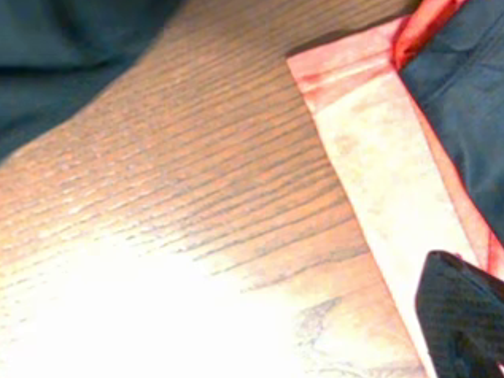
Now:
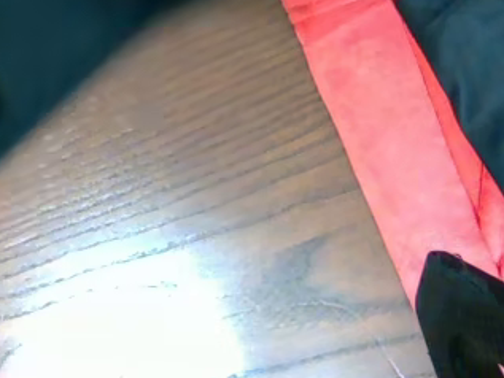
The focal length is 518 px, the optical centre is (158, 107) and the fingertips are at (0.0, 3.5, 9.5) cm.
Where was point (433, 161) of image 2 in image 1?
[441, 225]
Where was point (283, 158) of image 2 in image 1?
[295, 221]
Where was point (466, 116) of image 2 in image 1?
[472, 182]
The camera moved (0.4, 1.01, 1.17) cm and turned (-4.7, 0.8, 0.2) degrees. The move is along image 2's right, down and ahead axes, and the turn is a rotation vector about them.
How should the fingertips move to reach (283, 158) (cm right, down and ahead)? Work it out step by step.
Match in image 1: (295, 221)
Lens distortion: small
Without the rotation = (295, 221) rotated by (4.7, -0.8, -0.2) degrees = (286, 176)
Shift in y = 176 - 158 = 18 px
Pixels from centre = 176 - 107 = 69 px
Depth = (focal length * move down - pixels from centre * move ahead) / shift = (518 * 1.01 - 69 * 1.17) / 18 = (523.18 - 80.73) / 18 = 442.45 / 18 = 24.6 cm
Right of the camera = (x - centre x) * depth / focal length = (283 - 158) * 24.6 / 518 = 5.9 cm
Down from the camera = (y - centre y) * depth / focal length = (158 - 107) * 24.6 / 518 = 2.4 cm
Offset = (right, down, depth) - fingertips = (5.9, 2.4, 24.6) - (0.0, 3.5, 9.5) = (5.9, -1.1, 15.1) cm
Is that point where the fingertips would close? no
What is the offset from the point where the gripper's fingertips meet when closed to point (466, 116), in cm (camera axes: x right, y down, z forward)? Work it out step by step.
Match in image 1: (472, 182)
Lens distortion: small
Without the rotation = (472, 182) rotated by (4.7, -0.8, -0.2) degrees = (460, 138)
Shift in y = 138 - 116 = 22 px
Pixels from centre = 138 - 107 = 31 px
Depth = (focal length * move down - pixels from centre * move ahead) / shift = (518 * 1.01 - 31 * 1.17) / 22 = (523.18 - 36.27) / 22 = 486.91 / 22 = 22.1 cm
Right of the camera ~ 13.3 cm
Down from the camera ~ 0.4 cm
Offset = (right, down, depth) - fingertips = (13.3, 0.4, 22.1) - (0.0, 3.5, 9.5) = (13.3, -3.1, 12.6) cm
Is that point where the fingertips would close? no
